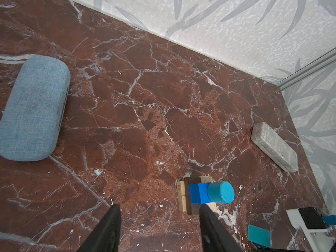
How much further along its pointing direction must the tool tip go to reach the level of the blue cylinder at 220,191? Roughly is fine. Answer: 10 centimeters
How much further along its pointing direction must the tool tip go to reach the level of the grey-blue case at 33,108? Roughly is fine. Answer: 13 centimeters
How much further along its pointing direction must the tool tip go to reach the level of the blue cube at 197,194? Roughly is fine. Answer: 11 centimeters
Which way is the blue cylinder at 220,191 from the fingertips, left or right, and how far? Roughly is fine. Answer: right 9 centimeters
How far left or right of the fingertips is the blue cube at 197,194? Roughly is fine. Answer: right 6 centimeters
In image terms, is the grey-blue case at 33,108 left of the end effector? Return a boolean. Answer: true
